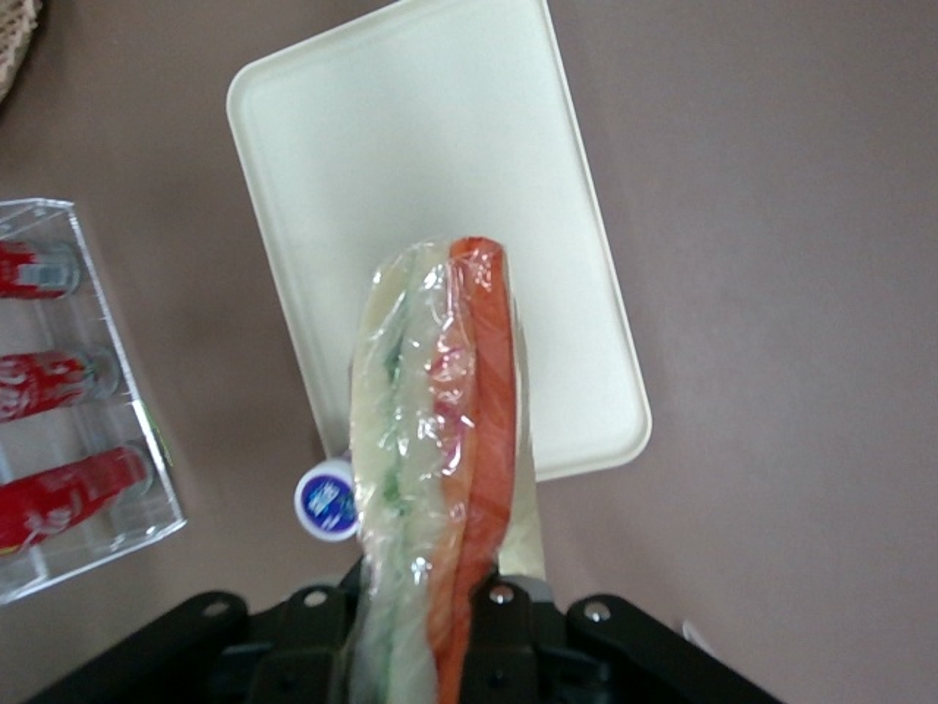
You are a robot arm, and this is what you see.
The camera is 442mm above the tabletop.
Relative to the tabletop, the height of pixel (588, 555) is 0mm.
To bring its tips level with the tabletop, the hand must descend 300mm.
